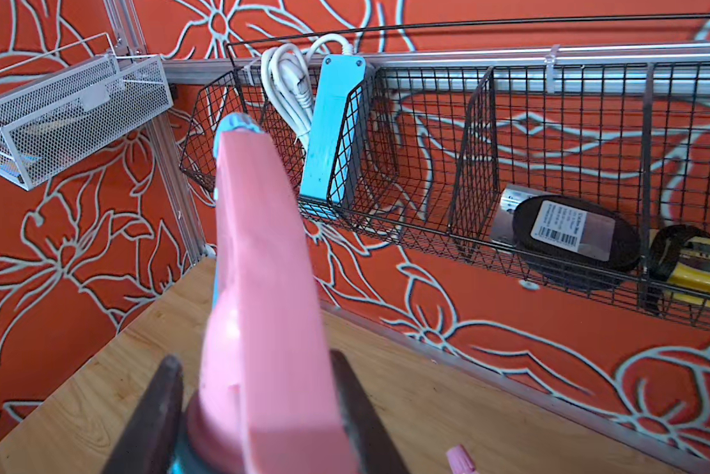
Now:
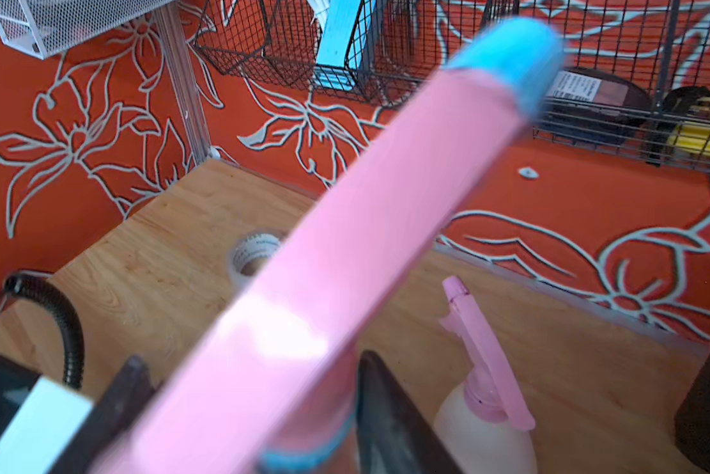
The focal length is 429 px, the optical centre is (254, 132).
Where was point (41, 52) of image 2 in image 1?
[26, 183]
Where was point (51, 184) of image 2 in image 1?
[39, 304]
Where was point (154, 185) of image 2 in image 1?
[148, 291]
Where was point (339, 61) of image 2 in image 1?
[322, 193]
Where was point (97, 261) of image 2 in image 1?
[87, 388]
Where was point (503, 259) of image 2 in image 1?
[515, 372]
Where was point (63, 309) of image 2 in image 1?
moved
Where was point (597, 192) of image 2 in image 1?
[602, 307]
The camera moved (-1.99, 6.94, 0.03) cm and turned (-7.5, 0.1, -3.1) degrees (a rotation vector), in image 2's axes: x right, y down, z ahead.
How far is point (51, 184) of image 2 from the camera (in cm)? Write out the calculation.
In image 1: (39, 304)
Lens distortion: small, but non-square pixels can throw off triangulation
Depth by eye ≈ 75.5 cm
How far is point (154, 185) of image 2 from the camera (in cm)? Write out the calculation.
In image 1: (148, 291)
Lens distortion: small, but non-square pixels can throw off triangulation
Depth by eye ≈ 91.8 cm
